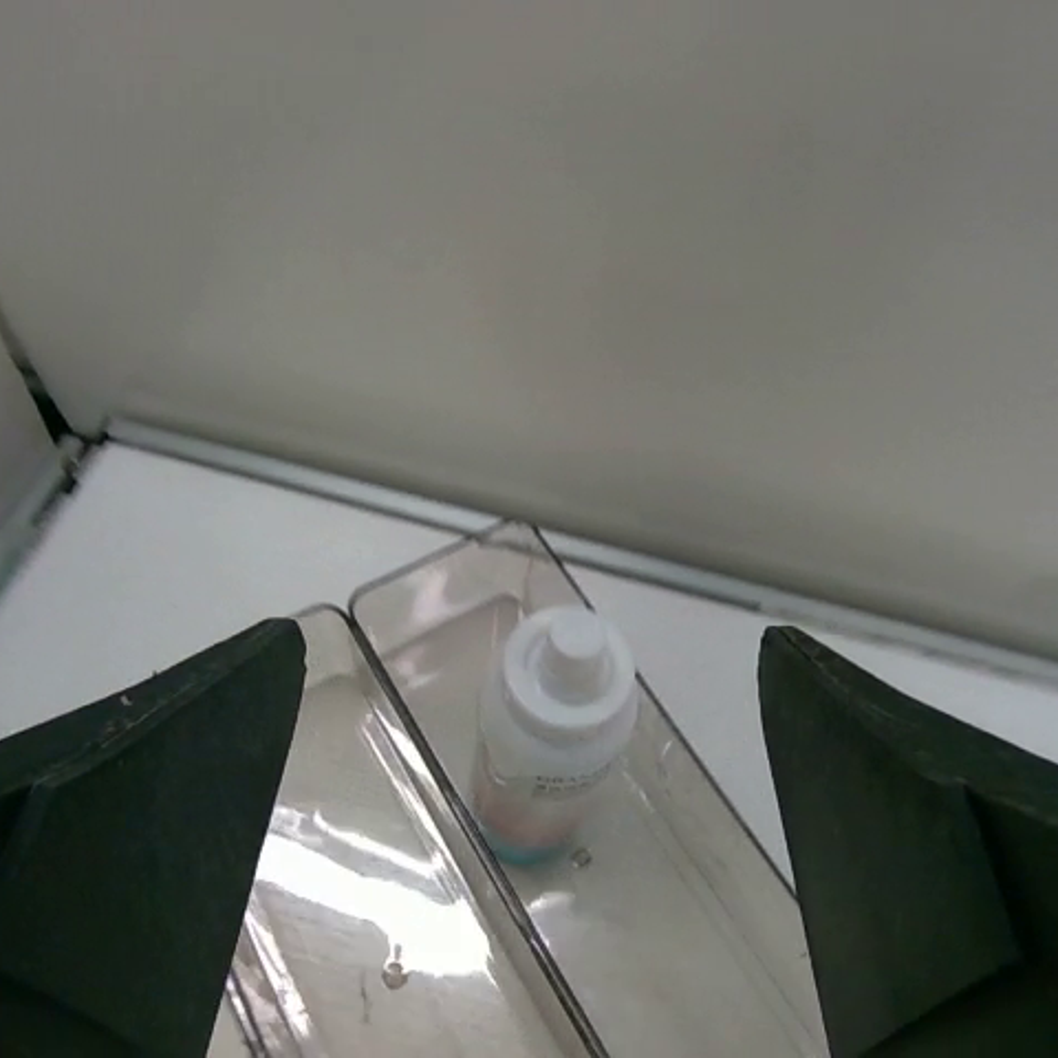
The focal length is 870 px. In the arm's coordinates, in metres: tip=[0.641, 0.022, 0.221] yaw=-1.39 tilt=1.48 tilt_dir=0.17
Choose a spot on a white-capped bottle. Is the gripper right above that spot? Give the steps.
White-capped bottle: at (558, 706)
Spot straight below the gripper: (476, 853)
Offset right in the picture ≈ 0.014 m
Offset up in the picture ≈ 0.015 m
Picture right, in the arm's axes = (cos(yaw), sin(yaw)) = (cos(-1.39), sin(-1.39)) = (0.180, -0.984)
Picture up, in the arm's axes = (-sin(yaw), cos(yaw)) = (0.984, 0.180)
Move = offset right × picture right + offset up × picture up = 0.014 × (0.180, -0.984) + 0.015 × (0.984, 0.180) = (0.017, -0.011) m
New position = tip + move = (0.641, 0.022) + (0.017, -0.011) = (0.658, 0.011) m
Length of the move = √(0.017² + (-0.011)²) = 0.02025 m
Lined up (within 0.02 m)? 0.02025 ≥ 0.02, so no
